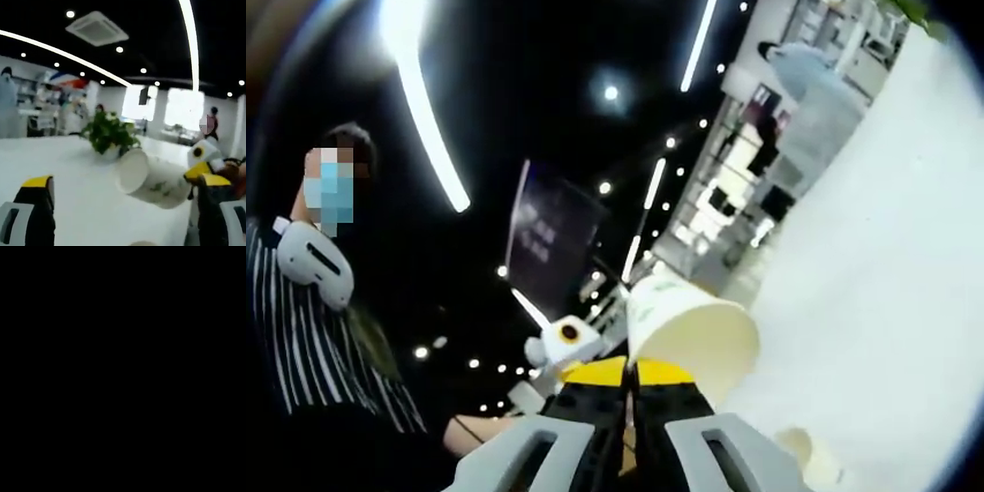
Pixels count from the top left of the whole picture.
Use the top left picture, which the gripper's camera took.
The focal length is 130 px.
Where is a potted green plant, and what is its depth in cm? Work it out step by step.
Pixel: (109, 133)
Endpoints: (100, 154), (122, 121)
Apparent span = √((122 - 100)² + (154 - 121)²) = 40 px
True span ≈ 24.7 cm
Depth = focal length × true span / apparent span = 130 × 24.7 / 40 = 80.3 cm
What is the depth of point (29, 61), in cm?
358.2
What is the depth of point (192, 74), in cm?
389.0
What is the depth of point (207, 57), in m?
2.620
